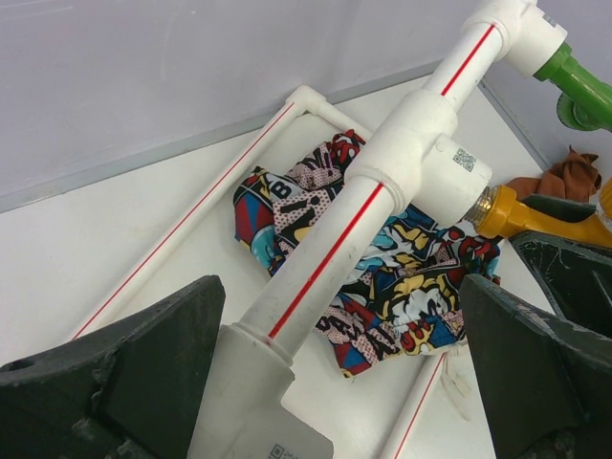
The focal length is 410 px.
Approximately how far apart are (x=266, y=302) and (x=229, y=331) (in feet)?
0.054

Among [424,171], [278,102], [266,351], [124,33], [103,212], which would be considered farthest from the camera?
[278,102]

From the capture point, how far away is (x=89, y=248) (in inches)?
21.23

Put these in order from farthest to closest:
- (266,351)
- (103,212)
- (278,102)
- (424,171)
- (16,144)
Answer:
(278,102) → (103,212) → (16,144) → (424,171) → (266,351)

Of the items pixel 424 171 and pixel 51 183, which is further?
pixel 51 183

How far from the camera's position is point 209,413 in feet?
0.443

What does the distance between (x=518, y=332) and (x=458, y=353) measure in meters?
0.486

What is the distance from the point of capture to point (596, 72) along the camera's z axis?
646mm

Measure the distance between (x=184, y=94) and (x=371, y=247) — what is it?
0.321m

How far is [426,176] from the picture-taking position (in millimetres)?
187

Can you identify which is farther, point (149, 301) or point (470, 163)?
point (149, 301)

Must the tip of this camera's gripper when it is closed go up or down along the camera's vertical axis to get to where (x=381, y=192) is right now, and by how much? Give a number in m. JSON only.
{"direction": "up", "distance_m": 0.035}

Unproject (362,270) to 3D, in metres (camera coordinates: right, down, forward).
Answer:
(0.076, 0.054, 0.542)

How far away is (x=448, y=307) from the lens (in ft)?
1.756

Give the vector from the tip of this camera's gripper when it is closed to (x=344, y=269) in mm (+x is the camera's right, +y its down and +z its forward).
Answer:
(3, -3, 17)

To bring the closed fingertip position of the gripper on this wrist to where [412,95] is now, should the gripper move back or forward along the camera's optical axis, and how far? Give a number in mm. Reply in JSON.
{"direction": "forward", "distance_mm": 58}

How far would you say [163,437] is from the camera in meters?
0.103

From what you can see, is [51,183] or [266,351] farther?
[51,183]

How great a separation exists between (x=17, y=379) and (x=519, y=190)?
0.711 meters

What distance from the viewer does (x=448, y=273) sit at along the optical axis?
54.2 centimetres

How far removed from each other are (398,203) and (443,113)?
5.6cm

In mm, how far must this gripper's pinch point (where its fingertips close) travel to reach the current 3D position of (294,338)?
27

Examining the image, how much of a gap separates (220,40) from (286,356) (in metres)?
0.467

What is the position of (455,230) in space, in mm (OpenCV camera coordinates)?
(208, 2, 555)

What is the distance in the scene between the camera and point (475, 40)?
23.1 centimetres

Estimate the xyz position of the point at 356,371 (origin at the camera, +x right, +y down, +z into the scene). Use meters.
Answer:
(0.063, 0.175, 0.503)

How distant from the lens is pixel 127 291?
505 mm
